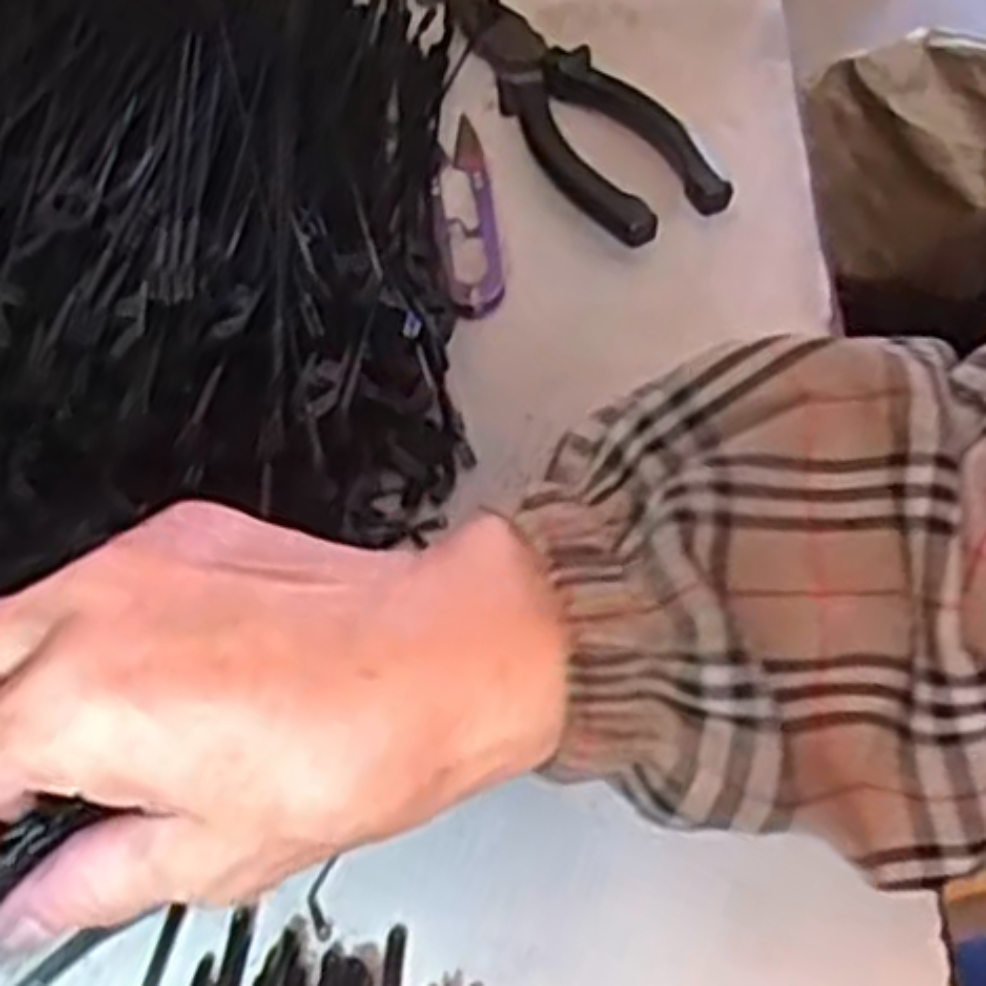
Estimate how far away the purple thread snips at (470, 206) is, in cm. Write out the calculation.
Edge pixels: (457, 120), (491, 314)
Actual span ≈ 6.9 cm
Span in pixels = √((491 - 457)² + (314 - 120)²) = 197 px
Focal length ≈ 1350 px
Depth = focal length × actual span / span in pixels = 1350 × 6.9 / 197 = 47.3 cm
